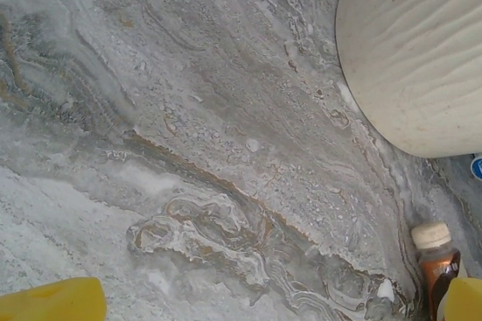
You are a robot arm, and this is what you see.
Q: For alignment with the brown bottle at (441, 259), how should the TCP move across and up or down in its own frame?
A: right: 15.5 centimeters / down: 13.9 centimeters
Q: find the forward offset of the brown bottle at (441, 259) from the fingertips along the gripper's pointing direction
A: around 18.0 centimeters
